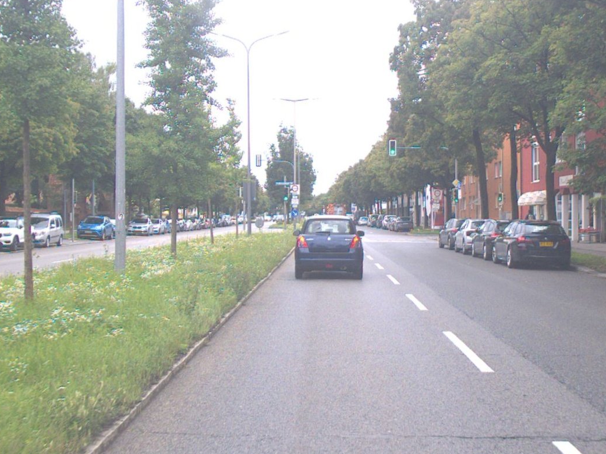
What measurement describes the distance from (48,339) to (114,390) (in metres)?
1.86

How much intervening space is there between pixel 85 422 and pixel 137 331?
3255 millimetres

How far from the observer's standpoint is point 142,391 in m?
7.39

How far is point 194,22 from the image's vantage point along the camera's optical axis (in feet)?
77.5

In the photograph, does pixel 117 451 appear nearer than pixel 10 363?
Yes

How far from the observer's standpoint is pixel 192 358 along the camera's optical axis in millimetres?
9765

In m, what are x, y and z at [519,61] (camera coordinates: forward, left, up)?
(32.88, -7.66, 5.57)

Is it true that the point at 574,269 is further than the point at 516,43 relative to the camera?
No

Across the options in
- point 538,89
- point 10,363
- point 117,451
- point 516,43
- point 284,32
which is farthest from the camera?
point 284,32

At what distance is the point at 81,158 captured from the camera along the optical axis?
68706mm

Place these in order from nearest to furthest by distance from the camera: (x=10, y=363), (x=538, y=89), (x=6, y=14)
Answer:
(x=10, y=363), (x=6, y=14), (x=538, y=89)

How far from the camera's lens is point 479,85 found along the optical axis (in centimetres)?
3752

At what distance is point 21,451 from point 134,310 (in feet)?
19.7

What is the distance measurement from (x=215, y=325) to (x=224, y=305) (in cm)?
185

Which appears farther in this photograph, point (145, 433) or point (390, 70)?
point (390, 70)

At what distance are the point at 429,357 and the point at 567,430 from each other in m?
3.57

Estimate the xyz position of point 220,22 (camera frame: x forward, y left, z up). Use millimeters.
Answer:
(23656, 2060, 4905)

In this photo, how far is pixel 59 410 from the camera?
6024 mm

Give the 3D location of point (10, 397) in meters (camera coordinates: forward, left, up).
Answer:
(6.38, 1.95, -1.08)

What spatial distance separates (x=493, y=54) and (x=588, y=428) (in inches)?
1233

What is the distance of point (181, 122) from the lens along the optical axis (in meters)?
23.2

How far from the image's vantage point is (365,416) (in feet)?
24.0

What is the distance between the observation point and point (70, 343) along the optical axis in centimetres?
827
